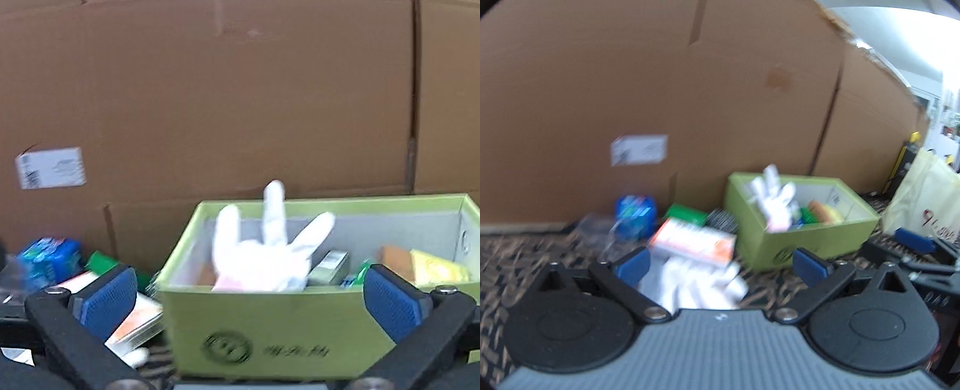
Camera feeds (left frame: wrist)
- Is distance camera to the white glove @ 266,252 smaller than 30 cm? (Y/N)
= N
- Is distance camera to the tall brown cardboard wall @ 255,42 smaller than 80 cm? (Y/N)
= Y
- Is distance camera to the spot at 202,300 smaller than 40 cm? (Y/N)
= Y
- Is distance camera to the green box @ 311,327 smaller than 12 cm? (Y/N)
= N
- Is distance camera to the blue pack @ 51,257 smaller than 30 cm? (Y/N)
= N
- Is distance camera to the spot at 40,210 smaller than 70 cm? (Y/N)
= Y
